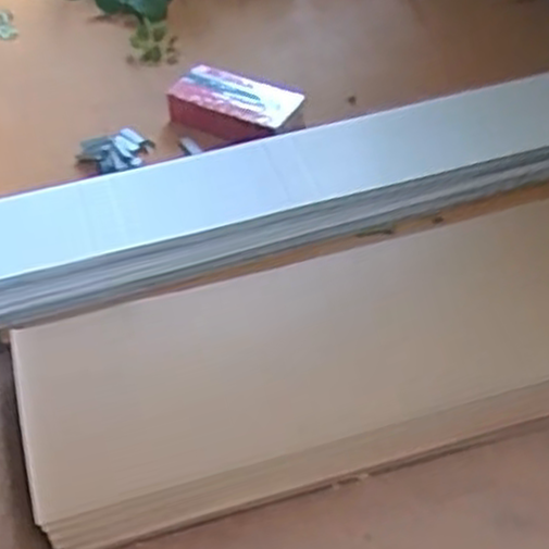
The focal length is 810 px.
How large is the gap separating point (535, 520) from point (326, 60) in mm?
675

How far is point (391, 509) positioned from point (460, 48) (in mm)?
651

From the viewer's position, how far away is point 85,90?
110.0 centimetres

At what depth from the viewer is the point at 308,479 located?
649 mm

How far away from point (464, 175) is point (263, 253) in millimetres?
232

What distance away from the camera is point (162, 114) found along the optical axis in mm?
1010

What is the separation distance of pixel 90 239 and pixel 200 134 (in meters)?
0.20

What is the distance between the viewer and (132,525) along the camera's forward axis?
2.040 ft

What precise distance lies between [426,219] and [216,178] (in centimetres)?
23.0

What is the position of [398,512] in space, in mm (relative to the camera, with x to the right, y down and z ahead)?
(100, 191, 637)

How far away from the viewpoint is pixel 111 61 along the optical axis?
3.655ft

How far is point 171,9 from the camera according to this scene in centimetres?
117.9

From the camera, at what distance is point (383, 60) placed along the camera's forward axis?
106.5cm

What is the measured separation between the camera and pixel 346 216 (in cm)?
83.6

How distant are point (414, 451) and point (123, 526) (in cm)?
24.6

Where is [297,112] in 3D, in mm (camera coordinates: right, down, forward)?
(26, -185, 962)

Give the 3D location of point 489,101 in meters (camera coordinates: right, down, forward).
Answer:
(0.245, -0.195, 0.948)

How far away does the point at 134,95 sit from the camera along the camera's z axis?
1.06 m
